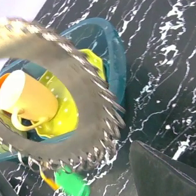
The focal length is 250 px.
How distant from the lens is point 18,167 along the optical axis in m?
0.53

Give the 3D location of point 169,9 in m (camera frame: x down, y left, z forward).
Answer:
(-0.167, -0.133, 0.505)

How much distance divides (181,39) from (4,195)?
46.9 centimetres

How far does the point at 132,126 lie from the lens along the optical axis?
16.68 inches

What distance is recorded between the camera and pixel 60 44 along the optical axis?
15.6 centimetres

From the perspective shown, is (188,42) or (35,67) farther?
(35,67)

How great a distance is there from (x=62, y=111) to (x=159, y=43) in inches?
8.63

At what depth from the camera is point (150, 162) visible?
0.12 metres

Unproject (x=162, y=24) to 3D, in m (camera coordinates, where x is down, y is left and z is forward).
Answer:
(-0.136, -0.118, 0.495)

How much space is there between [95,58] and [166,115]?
6.61 inches

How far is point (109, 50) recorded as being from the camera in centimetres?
41.3

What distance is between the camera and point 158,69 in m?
0.45

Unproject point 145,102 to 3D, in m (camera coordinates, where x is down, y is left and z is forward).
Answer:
(0.008, -0.077, 0.432)

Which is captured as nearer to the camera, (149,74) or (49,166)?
(49,166)

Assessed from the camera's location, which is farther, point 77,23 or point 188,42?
point 77,23

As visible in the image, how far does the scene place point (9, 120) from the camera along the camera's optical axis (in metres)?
0.50

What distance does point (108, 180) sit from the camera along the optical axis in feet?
1.31

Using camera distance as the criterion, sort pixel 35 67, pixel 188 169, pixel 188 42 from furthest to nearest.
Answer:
pixel 35 67 → pixel 188 42 → pixel 188 169

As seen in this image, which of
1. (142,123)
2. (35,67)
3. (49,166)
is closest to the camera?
(49,166)

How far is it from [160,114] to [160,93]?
3.9cm

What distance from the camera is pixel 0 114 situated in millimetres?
488

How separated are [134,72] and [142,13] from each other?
5.66 inches

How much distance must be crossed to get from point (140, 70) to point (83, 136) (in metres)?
0.30
